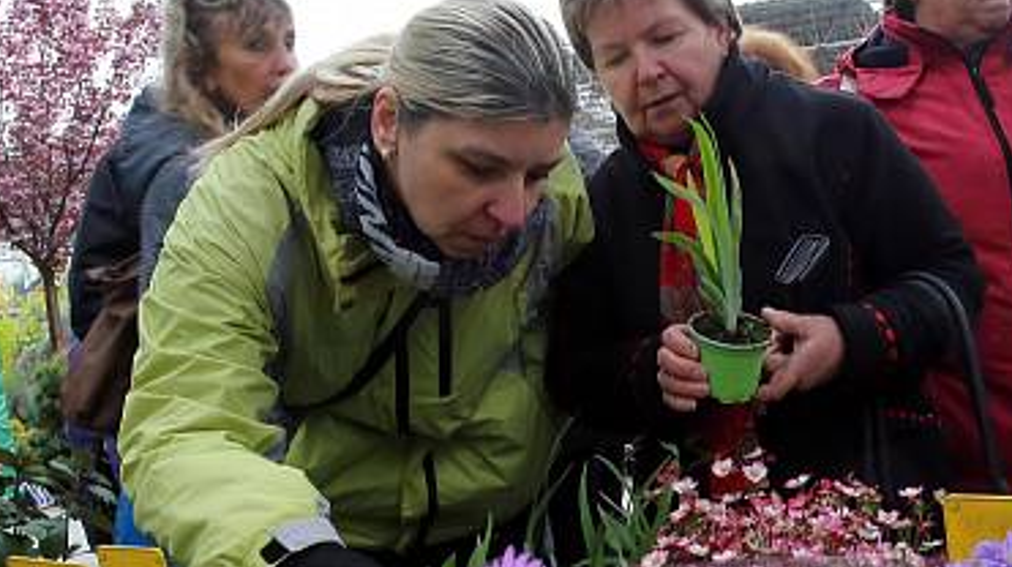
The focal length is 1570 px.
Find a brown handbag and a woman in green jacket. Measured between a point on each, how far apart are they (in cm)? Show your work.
Brown handbag: at (105, 353), depth ≈ 243.5 cm
Woman in green jacket: at (361, 325), depth ≈ 163.5 cm
Gap in the image plane ≈ 56.9 cm
Depth gap = 243.5 - 163.5 = 80.0 cm
Straight-line distance = √(gap in the image plane² + depth gap²) = √(56.9² + 80.0²) = 98.2 cm
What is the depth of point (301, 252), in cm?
159.1
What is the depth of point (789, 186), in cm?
177.5
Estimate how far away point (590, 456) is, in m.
1.799
